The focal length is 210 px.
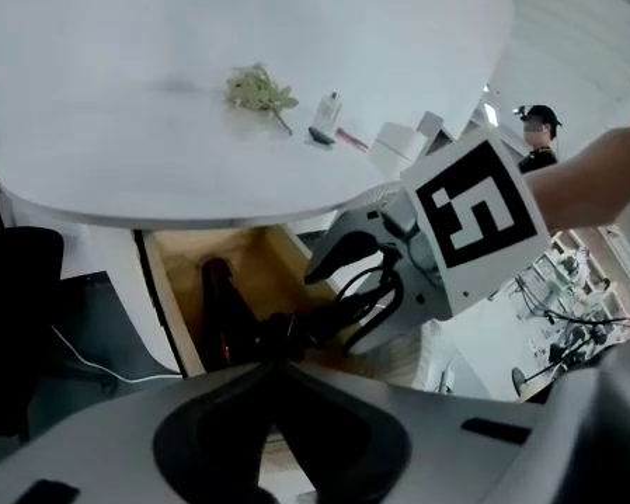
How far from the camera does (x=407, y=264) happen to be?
6.31 inches

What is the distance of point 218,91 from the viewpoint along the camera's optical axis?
0.459 meters

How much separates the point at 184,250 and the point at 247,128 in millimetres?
212

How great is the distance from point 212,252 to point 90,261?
2.455 ft

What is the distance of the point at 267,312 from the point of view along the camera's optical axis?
31.8 cm

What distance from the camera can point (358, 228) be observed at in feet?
0.620

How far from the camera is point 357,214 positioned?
19.0cm

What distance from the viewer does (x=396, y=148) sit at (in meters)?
0.712

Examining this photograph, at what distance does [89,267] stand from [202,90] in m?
0.809

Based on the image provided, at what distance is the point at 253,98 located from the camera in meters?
0.376

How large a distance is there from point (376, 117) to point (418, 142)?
390 millimetres

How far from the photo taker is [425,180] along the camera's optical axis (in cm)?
12.0

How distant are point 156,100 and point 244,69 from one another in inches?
8.75

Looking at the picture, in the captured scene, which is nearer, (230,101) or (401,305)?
(401,305)

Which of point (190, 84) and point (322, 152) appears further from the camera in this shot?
point (190, 84)

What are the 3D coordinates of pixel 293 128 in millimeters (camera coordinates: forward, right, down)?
(364, -33, -229)

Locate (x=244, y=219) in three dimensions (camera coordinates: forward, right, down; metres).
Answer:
(0.128, -0.044, -0.021)

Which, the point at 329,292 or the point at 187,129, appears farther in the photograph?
the point at 329,292

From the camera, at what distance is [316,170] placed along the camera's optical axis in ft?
0.766

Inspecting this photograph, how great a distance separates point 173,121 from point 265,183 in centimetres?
18.0

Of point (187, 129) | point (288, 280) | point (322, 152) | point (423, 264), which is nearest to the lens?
point (423, 264)

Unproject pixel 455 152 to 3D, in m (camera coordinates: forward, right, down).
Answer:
(0.107, 0.080, -0.056)

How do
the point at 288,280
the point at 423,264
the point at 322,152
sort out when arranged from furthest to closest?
1. the point at 288,280
2. the point at 322,152
3. the point at 423,264
